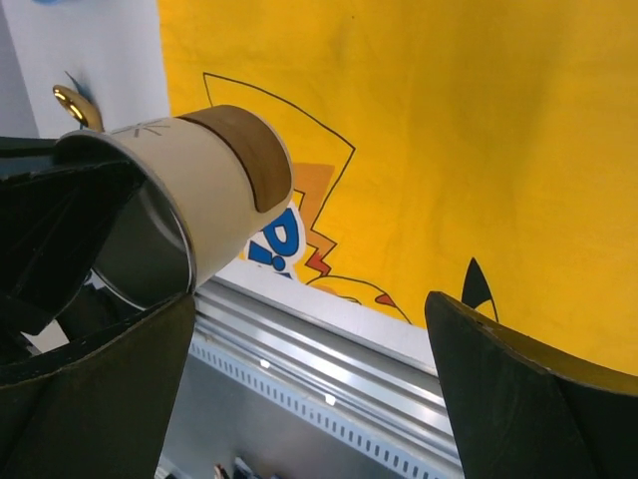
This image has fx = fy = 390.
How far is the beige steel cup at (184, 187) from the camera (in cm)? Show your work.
Real size ~ 6.6 cm
Opposite edges: (165, 118), (209, 277)
Size in pixels = sqrt((209 - 165)**2 + (277 - 118)**2) = 165 px
Distance = focal length * real size / size in pixels = 390 * 6.6 / 165 = 15.6 cm
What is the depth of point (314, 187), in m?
0.350
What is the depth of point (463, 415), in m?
0.113
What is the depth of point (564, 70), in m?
0.223
